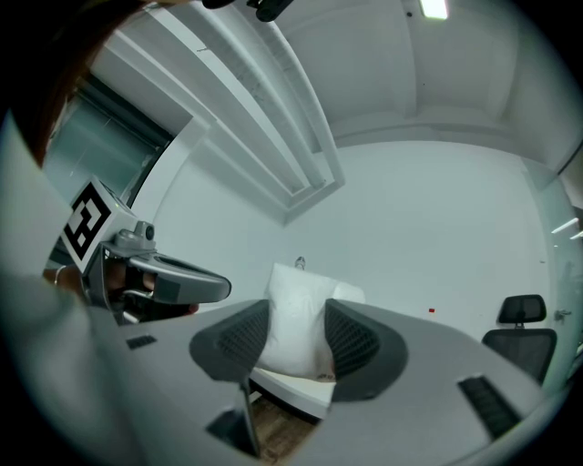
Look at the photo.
Based on this photo, what's the distance between the pack at (296, 319) and the point at (363, 266)? (Unit: inches) Number only.

34

What's the front-to-back distance from the pack at (296, 319) to the point at (397, 297), relative to the camera? (Unit: inches) Number only.

22

Length of the straight line joining the point at (234, 215) and the point at (397, 297)? (Unit: inches) Number only.

45

How far away from the viewer does the point at (363, 266) sit? (Unit: inches) Number only.

33

Estimate depth: the point at (303, 328). (Unit: inches) Number only.

4

